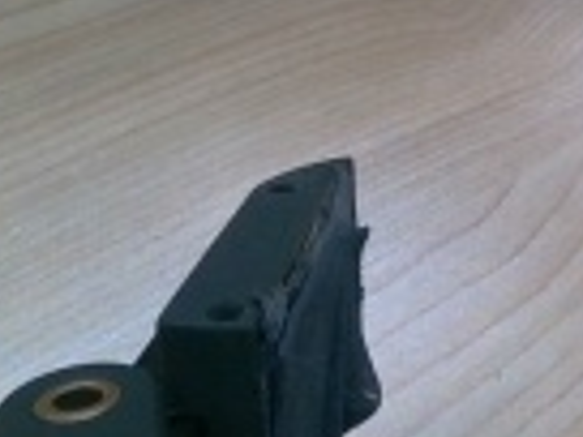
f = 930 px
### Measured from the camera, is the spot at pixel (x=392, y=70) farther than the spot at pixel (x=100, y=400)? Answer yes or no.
Yes.

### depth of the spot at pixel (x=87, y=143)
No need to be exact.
0.19 m.

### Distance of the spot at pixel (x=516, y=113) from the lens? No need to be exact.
0.20 m.

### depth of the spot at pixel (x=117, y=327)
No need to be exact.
0.17 m.

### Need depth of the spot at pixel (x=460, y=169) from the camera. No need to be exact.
0.19 m.

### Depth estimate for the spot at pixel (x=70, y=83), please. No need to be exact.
0.19 m.

